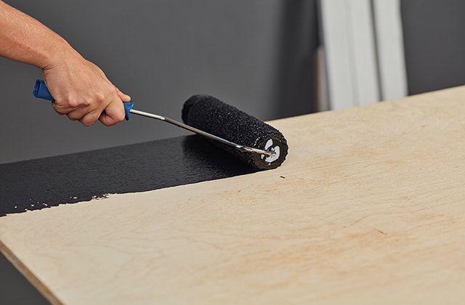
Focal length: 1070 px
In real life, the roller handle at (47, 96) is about 12 cm long.
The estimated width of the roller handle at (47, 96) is 3 cm.
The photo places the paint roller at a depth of 146 cm.
